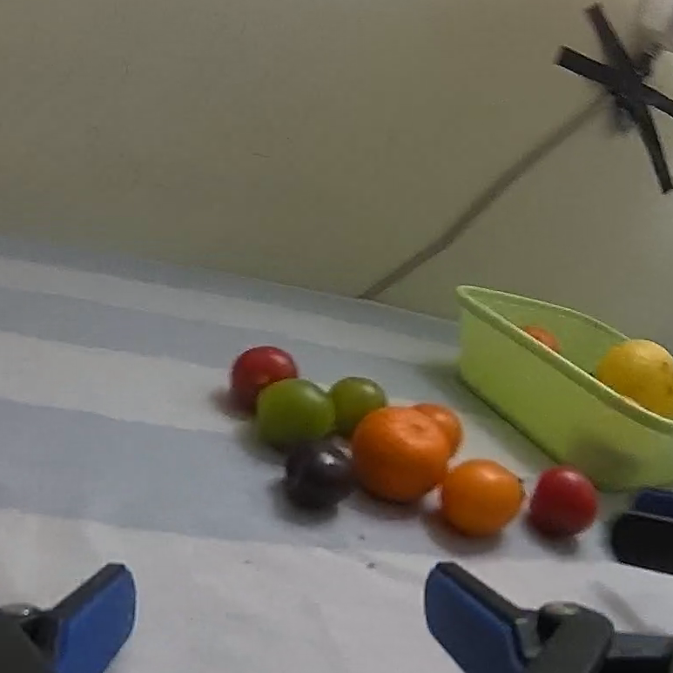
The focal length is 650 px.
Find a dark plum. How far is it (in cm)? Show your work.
Position in the image: (318, 474)
Edges: (310, 443), (327, 513)
Size in the image = √((327 − 310)² + (513 − 443)²) = 72 px
Real size ≈ 2.6 cm
Distance from the camera = focal length × real size ÷ size in the image = 650 × 2.6 ÷ 72 = 23.5 cm
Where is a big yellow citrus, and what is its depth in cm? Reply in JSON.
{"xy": [640, 376], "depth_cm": 36.0}
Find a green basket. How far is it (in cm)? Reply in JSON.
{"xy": [561, 420], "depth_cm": 32.8}
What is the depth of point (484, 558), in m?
0.242
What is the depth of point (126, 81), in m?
0.395
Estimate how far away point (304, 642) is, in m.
0.180
